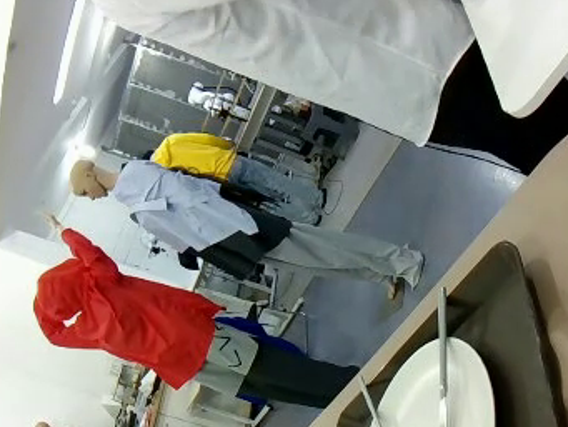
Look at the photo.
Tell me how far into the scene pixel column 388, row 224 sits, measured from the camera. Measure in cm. Approx. 342.2 cm.
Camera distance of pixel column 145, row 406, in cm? Approx. 439.2 cm.
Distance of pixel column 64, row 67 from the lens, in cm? Approx. 452.4 cm.
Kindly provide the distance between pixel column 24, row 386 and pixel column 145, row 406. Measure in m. Approx. 1.219 m.
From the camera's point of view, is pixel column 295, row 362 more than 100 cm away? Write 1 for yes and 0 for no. 1
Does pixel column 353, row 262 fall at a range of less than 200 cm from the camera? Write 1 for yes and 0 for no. 0
